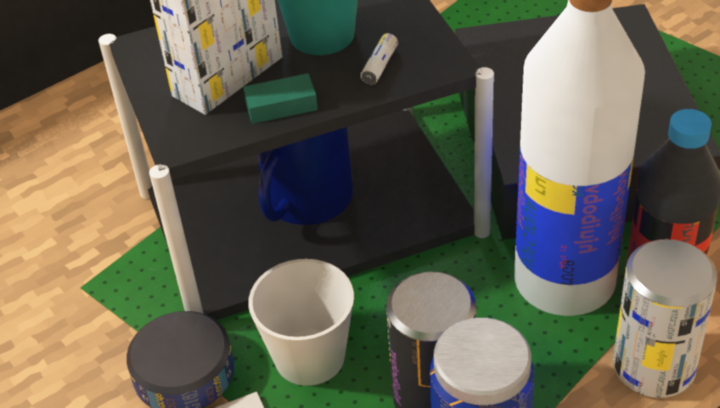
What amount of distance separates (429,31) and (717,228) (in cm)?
32.0

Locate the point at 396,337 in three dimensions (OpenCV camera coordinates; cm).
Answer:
(2.6, 9.8, 88.0)

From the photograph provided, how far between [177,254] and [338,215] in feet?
0.633

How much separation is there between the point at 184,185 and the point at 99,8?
32.1 centimetres

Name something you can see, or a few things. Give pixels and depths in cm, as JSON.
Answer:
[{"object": "can", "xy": [180, 360], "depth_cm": 96.7}]

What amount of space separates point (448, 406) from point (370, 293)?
24.7 cm

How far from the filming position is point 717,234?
1.076m

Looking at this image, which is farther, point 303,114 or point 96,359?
point 96,359

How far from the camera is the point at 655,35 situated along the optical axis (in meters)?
1.167

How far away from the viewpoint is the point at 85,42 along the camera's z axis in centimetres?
137.0

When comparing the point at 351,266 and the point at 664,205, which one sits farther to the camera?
the point at 351,266

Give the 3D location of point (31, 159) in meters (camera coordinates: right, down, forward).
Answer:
(-0.329, -0.045, 1.203)

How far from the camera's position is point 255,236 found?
1.090 meters

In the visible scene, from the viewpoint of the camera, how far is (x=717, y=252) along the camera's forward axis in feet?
3.479

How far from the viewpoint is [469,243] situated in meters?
1.085

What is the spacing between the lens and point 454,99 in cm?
122.5

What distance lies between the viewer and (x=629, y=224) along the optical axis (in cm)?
108.9

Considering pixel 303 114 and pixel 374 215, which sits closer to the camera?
pixel 303 114
